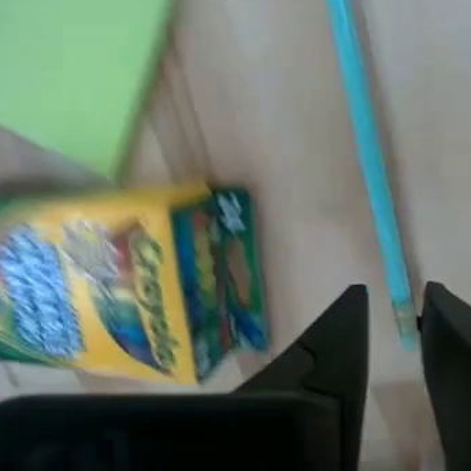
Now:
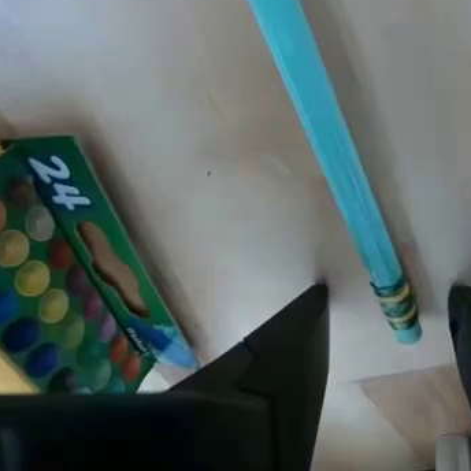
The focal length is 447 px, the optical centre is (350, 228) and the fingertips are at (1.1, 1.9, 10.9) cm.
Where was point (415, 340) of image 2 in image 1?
[413, 352]
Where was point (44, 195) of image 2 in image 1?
[222, 221]
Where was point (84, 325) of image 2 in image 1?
[215, 302]
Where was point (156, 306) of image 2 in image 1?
[257, 301]
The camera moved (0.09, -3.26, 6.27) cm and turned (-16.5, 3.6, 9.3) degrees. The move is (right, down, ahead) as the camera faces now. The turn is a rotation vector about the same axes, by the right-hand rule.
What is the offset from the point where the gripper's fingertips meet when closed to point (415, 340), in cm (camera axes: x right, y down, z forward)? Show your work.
Match in image 1: (413, 352)
Lens distortion: small
Without the rotation = (413, 352) rotated by (16.5, -3.6, -9.3) degrees = (391, 211)
Disparity in y = 211 - 340 = -129 px
Pixels from centre = 211 - 228 = -17 px
Depth = (focal length * move down - pixels from centre * move ahead) / disparity = (447 * (-3.26) - (-17) * 6.27) / (-129) = (-1457.22 - (-106.59)) / (-129) = -1350.63 / (-129) = 10.5 cm
Right of the camera = (x - centre x) * depth / focal length = (415 - 350) * 10.5 / 447 = 1.5 cm
Down from the camera = (y - centre y) * depth / focal length = (340 - 228) * 10.5 / 447 = 2.6 cm
From the fingertips = (right, down, depth) - fingertips = (1.5, 2.6, 10.5) - (1.1, 1.9, 10.9) = (0.4, 0.7, -0.4) cm
If I closed now, would that point be between the fingertips? yes
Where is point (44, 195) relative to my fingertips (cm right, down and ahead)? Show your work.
Match in image 1: (222, 221)
Lens distortion: small
Without the rotation = (222, 221) rotated by (16.5, -3.6, -9.3) degrees = (175, 112)
Disparity in x = 175 - 44 = 131 px
Pixels from centre = 175 - 350 = -175 px
Depth = (focal length * move right - pixels from centre * move ahead) / disparity = (447 * 0.09 - (-175) * 6.27) / 131 = (40.23 - (-1097.25)) / 131 = 1137.48 / 131 = 8.7 cm
Right of the camera = (x - centre x) * depth / focal length = (44 - 350) * 8.7 / 447 = -6.0 cm
Down from the camera = (y - centre y) * depth / focal length = (195 - 228) * 8.7 / 447 = -0.6 cm
From the fingertips = (right, down, depth) - fingertips = (-6.0, -0.6, 8.7) - (1.1, 1.9, 10.9) = (-7.1, -2.5, -2.2) cm
If I closed now, would that point be between the fingertips? no
